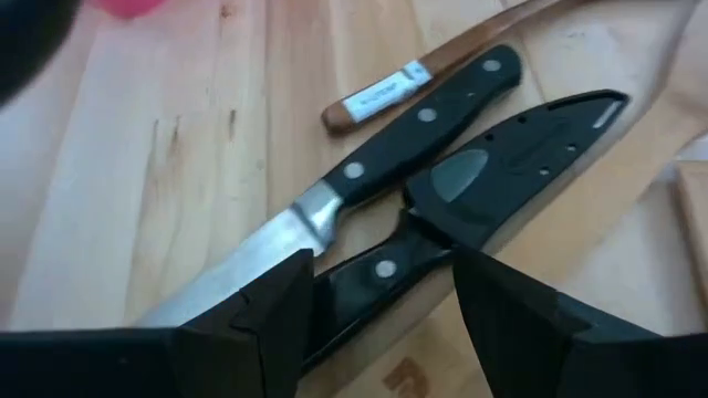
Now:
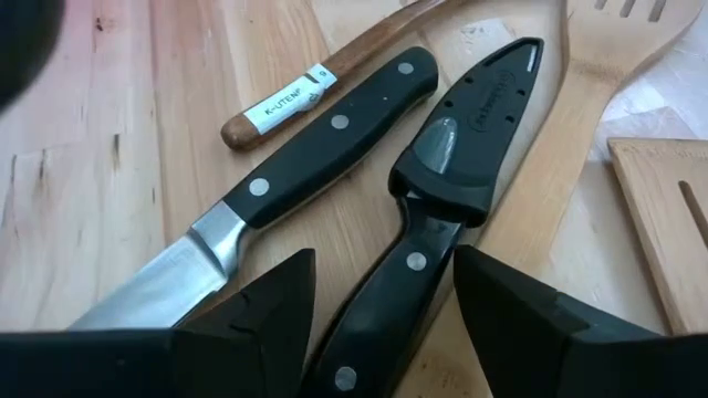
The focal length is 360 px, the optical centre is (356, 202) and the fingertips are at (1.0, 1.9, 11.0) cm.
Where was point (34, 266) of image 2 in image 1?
[168, 212]
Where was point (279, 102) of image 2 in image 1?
[374, 94]
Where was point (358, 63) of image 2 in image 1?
[453, 63]
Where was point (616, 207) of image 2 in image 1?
[674, 222]
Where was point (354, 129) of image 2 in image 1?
[440, 123]
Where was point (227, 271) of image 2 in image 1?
[324, 242]
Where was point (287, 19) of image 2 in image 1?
[386, 14]
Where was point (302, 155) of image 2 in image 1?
[392, 145]
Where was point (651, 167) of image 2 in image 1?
out of view
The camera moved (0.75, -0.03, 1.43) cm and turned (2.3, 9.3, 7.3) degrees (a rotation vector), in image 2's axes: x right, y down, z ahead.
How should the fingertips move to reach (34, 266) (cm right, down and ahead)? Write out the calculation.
Same point in image 1: (168, 212)
Lens distortion: small
Corrected for the turn = (168, 212) rotated by (-2.3, -9.3, -7.3) degrees = (89, 259)
Parallax in x = 89 − 34 = 55 px
Pixels from centre = 89 − 356 = -267 px
Depth = (focal length × move right − pixels from centre × move ahead) ÷ parallax = (360 × 0.75 − (-267) × 1.43) ÷ 55 = (270 − (-381.81)) ÷ 55 = 651.81 ÷ 55 = 11.9 cm
Right of the camera ≈ -10.8 cm
Down from the camera ≈ 2.2 cm
From the fingertips = (right, down, depth) − fingertips = (-10.8, 2.2, 11.9) − (1.0, 1.9, 11.0) = (-11.8, 0.3, 0.9) cm
Between the fingers? no
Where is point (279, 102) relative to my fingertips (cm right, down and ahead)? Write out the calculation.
Same point in image 1: (374, 94)
Lens distortion: small
Corrected for the turn = (374, 94) rotated by (-2.3, -9.3, -7.3) degrees = (303, 111)
Parallax in x = 303 − 279 = 24 px
Pixels from centre = 303 − 356 = -53 px
Depth = (focal length × move right − pixels from centre × move ahead) ÷ parallax = (360 × 0.75 − (-53) × 1.43) ÷ 24 = (270 − (-75.79)) ÷ 24 = 345.79 ÷ 24 = 14.4 cm
Right of the camera = (x − centre x) × depth ÷ focal length = (279 − 356) × 14.4 ÷ 360 = -3.1 cm
Down from the camera = (y − centre y) × depth ÷ focal length = (102 − 202) × 14.4 ÷ 360 = -4.0 cm
From the fingertips = (right, down, depth) − fingertips = (-3.1, -4.0, 14.4) − (1.0, 1.9, 11.0) = (-4.1, -5.9, 3.4) cm
Between the fingers? no
